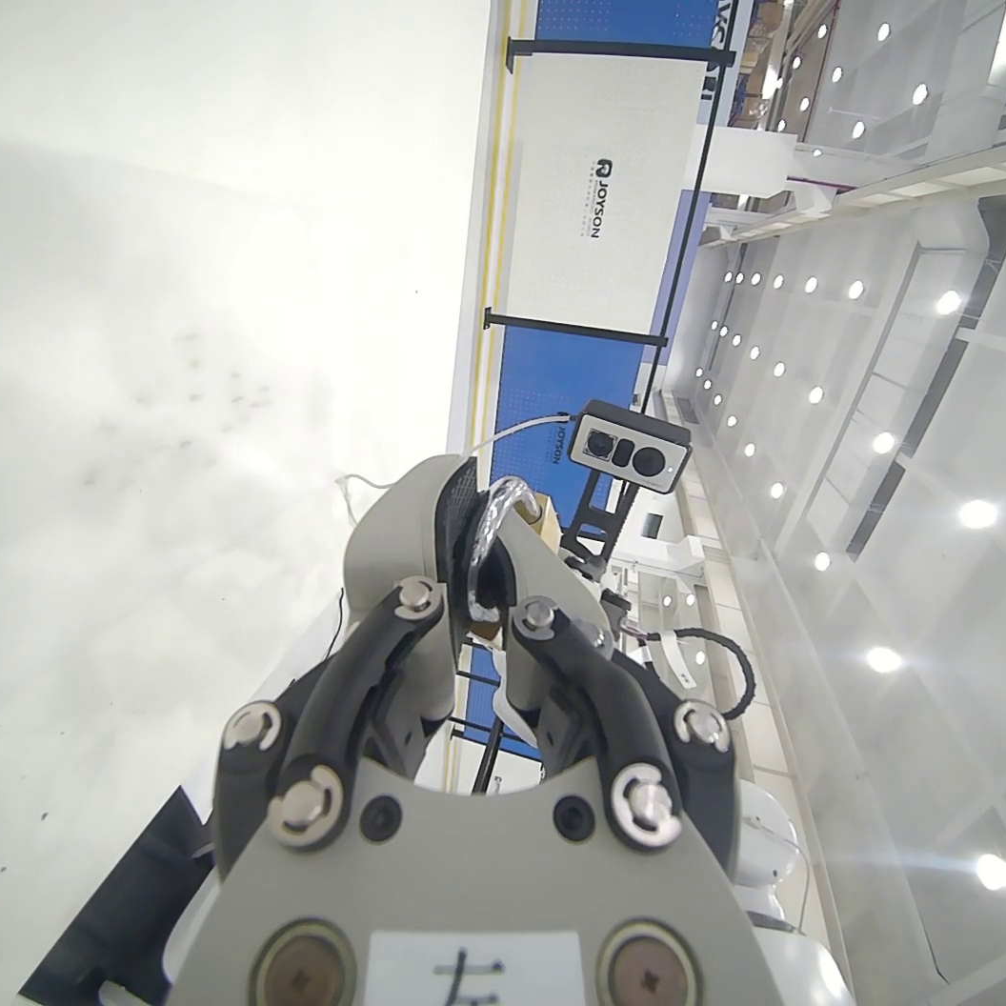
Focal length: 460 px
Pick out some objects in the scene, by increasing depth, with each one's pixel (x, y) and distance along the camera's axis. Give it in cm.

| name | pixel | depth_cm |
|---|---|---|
| white JOYSON banner | [602, 143] | 242.4 |
| black flat panel | [883, 495] | 444.8 |

